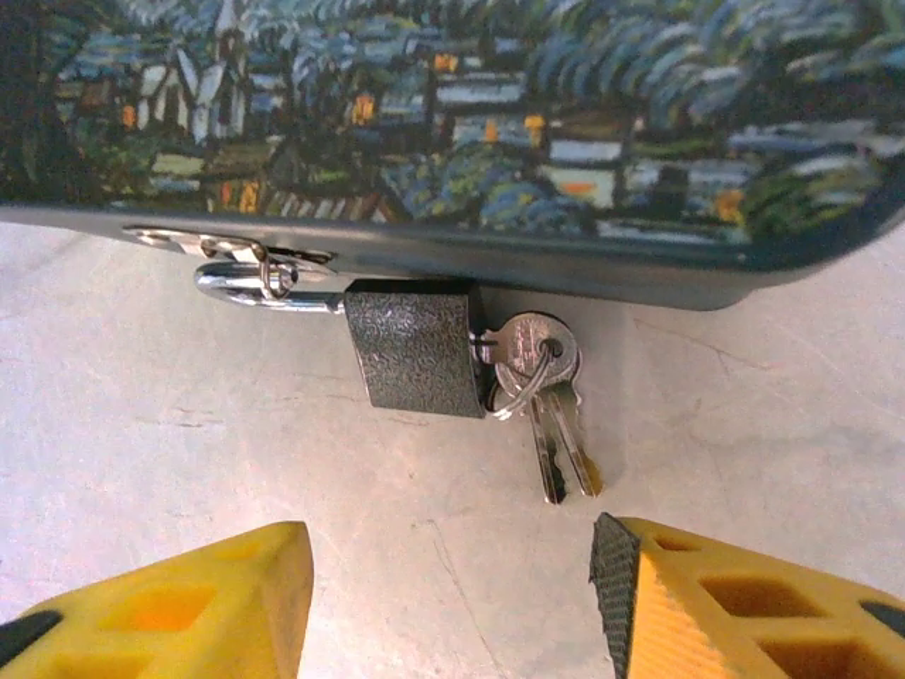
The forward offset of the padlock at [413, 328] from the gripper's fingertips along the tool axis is 2.9 cm.
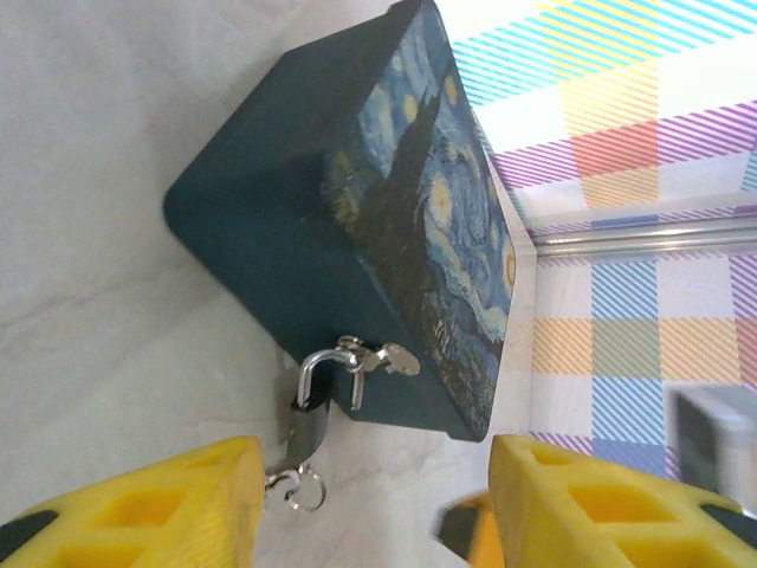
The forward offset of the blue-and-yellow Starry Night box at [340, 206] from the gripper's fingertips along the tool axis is 5.8 cm.
